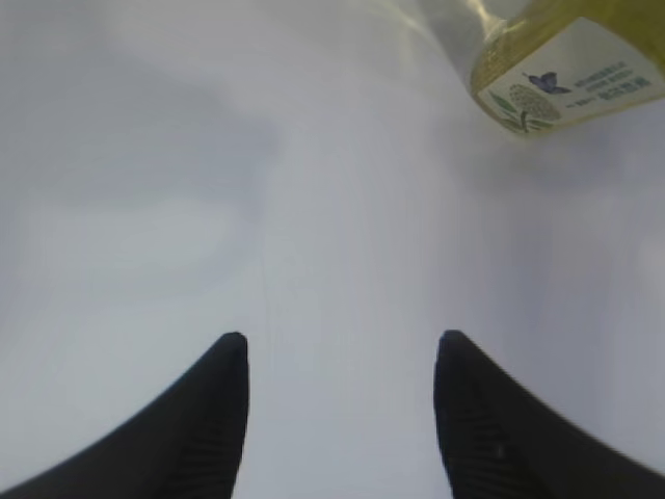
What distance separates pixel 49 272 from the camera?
0.277 m

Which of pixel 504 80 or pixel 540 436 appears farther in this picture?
pixel 504 80

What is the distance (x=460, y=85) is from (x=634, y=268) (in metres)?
0.149

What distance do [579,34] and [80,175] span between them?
0.246 m

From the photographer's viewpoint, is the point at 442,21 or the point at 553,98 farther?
the point at 442,21

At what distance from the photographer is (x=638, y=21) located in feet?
0.546

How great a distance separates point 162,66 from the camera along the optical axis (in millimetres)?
279

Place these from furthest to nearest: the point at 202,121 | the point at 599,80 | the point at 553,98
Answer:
the point at 202,121 → the point at 553,98 → the point at 599,80

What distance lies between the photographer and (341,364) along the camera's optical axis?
29.1 centimetres

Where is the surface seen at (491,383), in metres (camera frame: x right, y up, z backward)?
(0.029, -0.027, -0.093)

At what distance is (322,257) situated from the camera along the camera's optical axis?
0.289 metres

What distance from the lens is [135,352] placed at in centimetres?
28.2

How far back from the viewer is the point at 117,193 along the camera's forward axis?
0.915ft

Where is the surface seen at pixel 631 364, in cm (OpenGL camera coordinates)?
(17.7, -7.8, -30.5)

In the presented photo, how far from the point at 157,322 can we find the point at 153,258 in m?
0.036

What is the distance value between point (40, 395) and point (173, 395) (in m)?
0.237

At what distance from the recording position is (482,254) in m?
0.297

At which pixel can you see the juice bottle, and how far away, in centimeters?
(566,74), 21.0 centimeters
